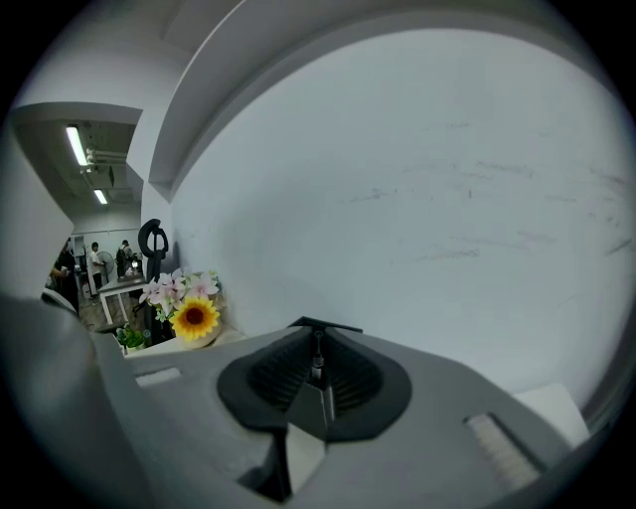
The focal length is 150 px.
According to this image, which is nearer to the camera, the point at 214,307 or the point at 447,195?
the point at 447,195

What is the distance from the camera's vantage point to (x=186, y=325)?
0.22 m

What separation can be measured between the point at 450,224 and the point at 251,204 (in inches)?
11.93

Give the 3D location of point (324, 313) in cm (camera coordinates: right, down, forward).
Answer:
(0.7, 8.8, 20.8)

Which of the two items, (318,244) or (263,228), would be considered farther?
(263,228)

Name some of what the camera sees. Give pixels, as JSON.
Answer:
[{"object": "thin pen", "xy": [316, 365]}]

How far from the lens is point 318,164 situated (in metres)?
0.19

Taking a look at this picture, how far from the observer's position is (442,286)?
0.432ft

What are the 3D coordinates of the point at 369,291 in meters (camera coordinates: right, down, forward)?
(0.060, 0.047, 0.174)

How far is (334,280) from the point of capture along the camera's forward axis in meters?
0.20

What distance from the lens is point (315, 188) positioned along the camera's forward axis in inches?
7.63

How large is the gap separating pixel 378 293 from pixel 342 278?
4.8 centimetres

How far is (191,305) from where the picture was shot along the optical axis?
0.23 metres

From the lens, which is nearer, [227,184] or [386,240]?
[386,240]

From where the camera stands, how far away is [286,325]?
0.25 meters

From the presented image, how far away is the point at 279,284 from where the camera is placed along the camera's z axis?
0.25 metres

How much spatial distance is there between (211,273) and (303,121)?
1.380 feet

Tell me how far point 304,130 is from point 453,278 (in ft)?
0.91
